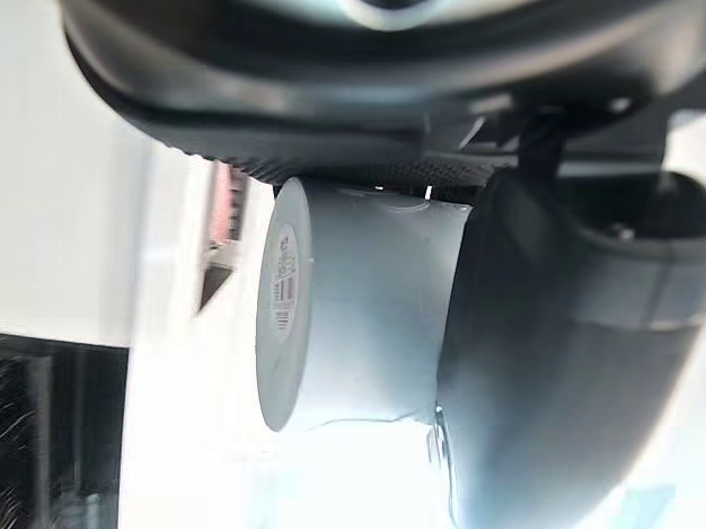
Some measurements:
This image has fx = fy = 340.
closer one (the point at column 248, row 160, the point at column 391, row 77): the point at column 391, row 77
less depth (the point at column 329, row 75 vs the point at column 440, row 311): the point at column 329, row 75
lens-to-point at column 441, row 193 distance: 10.7 centimetres
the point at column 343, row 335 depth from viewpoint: 7.3 centimetres
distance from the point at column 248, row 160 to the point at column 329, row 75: 3.5 centimetres
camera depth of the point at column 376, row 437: 7.7 centimetres
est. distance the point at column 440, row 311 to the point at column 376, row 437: 3.3 centimetres
